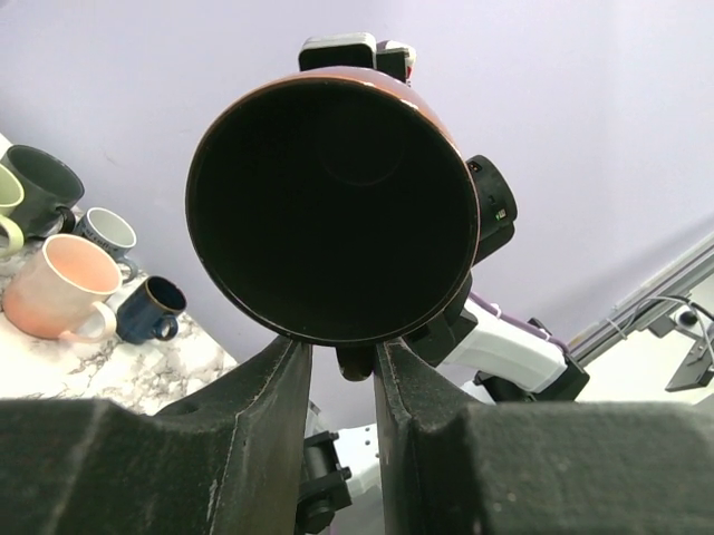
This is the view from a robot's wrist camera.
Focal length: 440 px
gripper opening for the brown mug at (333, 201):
6 centimeters.
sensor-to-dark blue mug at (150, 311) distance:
56 centimeters.
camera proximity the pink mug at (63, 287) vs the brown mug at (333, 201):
The brown mug.
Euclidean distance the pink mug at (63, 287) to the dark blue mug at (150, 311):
12 centimeters.
